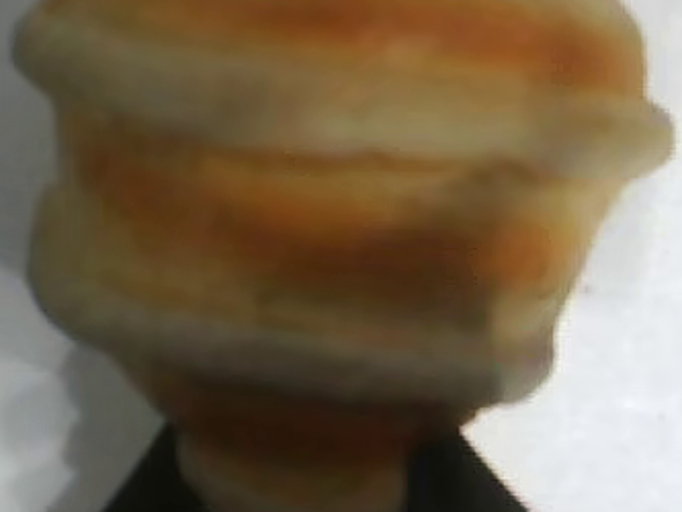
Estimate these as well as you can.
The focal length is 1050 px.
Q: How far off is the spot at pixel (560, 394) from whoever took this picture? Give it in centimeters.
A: About 18.0 centimeters from the camera.
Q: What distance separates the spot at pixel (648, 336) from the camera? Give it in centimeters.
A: Depth: 17.7 centimeters.
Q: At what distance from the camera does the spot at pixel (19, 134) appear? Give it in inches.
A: 5.9 inches or so.
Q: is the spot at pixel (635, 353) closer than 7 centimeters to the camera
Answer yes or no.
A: no
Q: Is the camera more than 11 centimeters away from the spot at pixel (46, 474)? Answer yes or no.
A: yes
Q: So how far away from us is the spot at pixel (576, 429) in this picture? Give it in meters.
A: 0.183 meters from the camera.
